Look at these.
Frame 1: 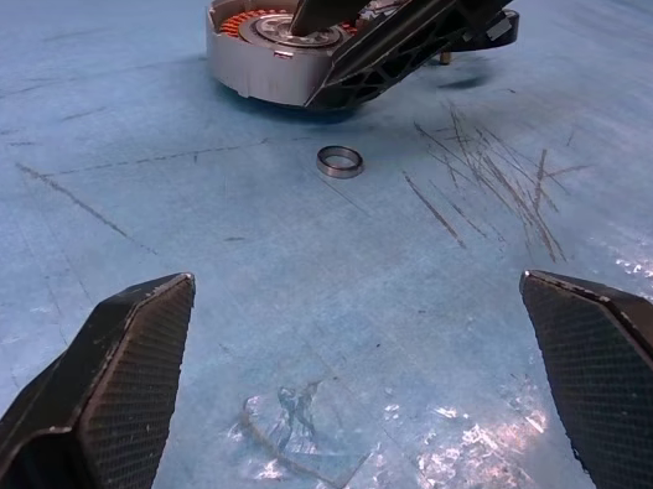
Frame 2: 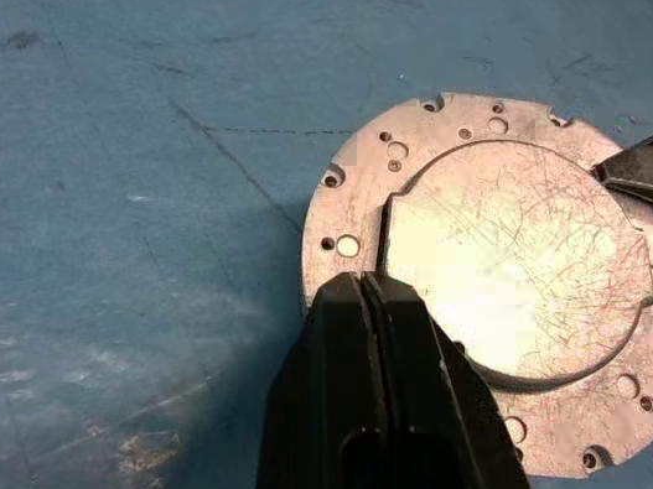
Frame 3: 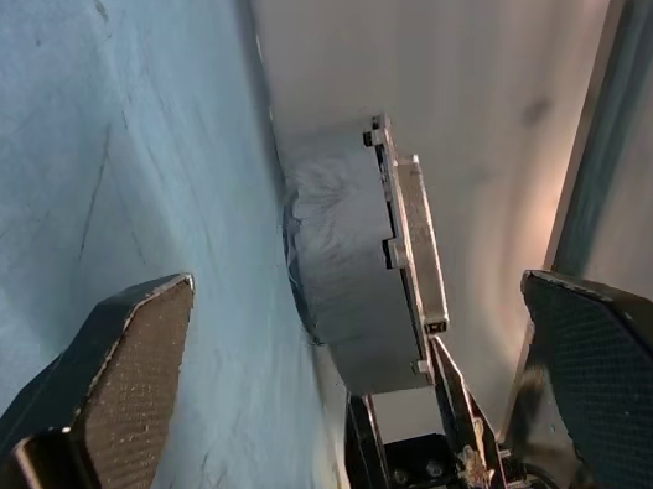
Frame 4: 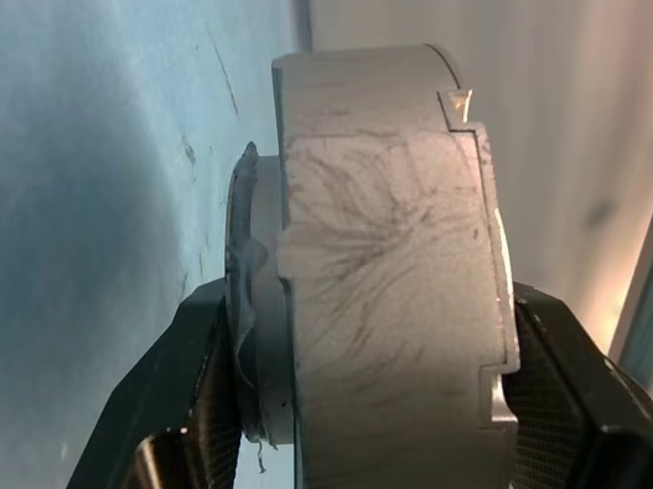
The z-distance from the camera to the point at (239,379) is 7.6 centimetres.
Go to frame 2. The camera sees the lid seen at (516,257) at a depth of 11.1 centimetres.
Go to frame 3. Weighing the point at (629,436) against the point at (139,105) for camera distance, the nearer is the point at (629,436).
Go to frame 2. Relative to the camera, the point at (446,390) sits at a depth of 6.5 centimetres.
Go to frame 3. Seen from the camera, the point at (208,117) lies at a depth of 34.3 centimetres.
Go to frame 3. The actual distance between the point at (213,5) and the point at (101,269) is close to 29.2 centimetres.
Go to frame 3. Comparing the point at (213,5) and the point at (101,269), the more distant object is the point at (213,5).
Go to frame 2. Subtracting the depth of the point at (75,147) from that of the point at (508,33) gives 14.5 centimetres.
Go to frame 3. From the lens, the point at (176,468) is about 22.7 centimetres away.
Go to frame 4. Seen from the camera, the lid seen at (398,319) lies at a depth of 6.5 centimetres.
